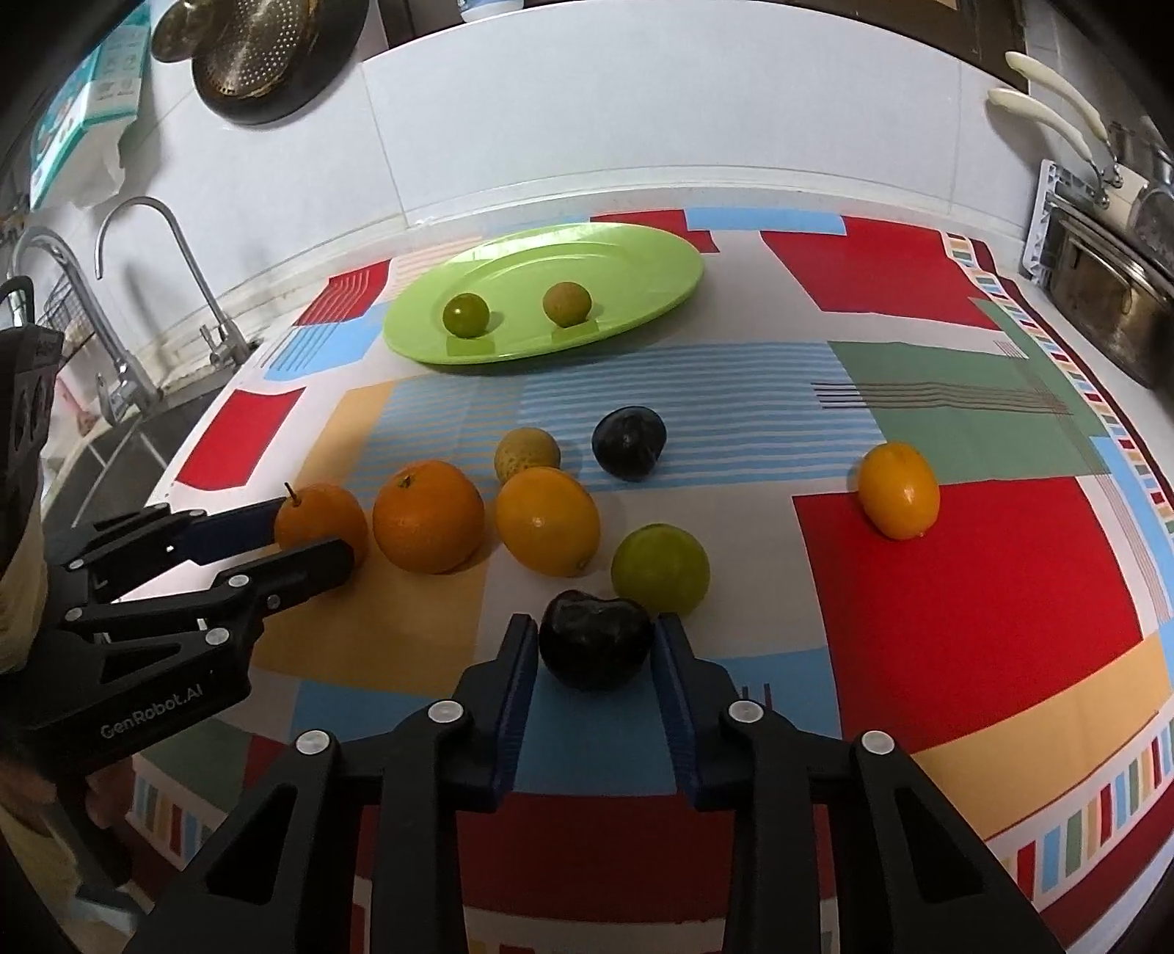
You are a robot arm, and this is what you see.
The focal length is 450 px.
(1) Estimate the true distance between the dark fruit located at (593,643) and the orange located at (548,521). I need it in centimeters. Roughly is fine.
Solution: 4 cm.
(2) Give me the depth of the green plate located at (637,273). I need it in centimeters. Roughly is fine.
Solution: 28 cm.
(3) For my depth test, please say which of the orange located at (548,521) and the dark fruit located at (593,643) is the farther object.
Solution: The orange.
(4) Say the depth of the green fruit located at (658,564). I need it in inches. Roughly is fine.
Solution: 5 in.
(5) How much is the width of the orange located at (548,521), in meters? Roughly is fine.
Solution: 0.04 m.
